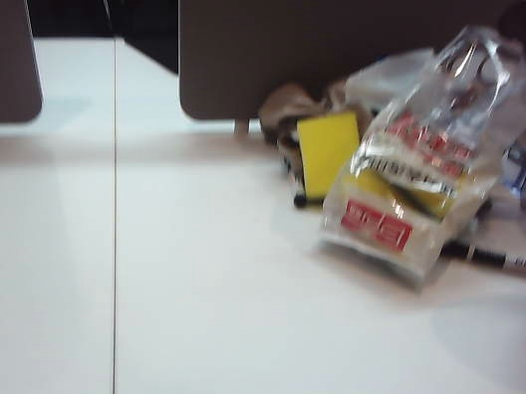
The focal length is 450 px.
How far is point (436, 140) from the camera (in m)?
0.459
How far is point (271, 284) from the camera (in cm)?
41.4
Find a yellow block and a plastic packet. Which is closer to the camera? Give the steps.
Yellow block: pixel (330, 138), depth ≈ 53.7 cm
Plastic packet: pixel (424, 166), depth ≈ 42.8 cm
Comparison: 42.8 < 53.7
Answer: plastic packet
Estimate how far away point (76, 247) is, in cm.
44.9
